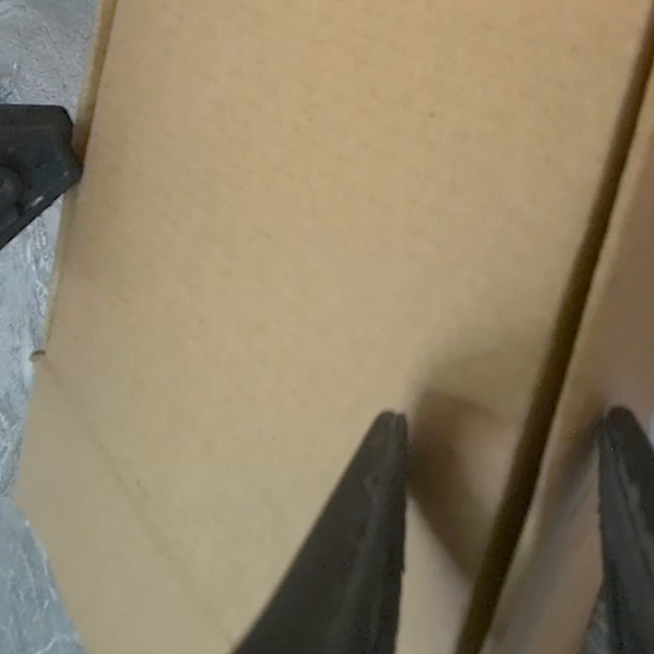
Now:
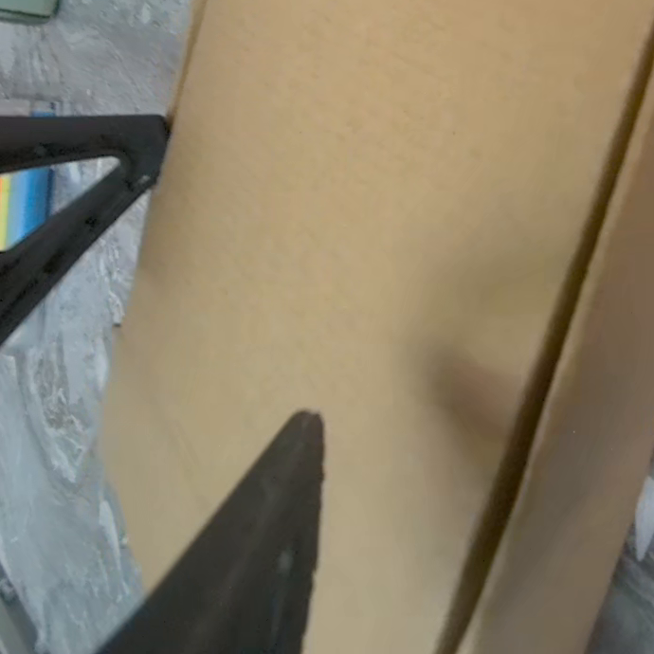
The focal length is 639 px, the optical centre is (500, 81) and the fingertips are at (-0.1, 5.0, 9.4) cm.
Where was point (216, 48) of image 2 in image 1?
[137, 34]
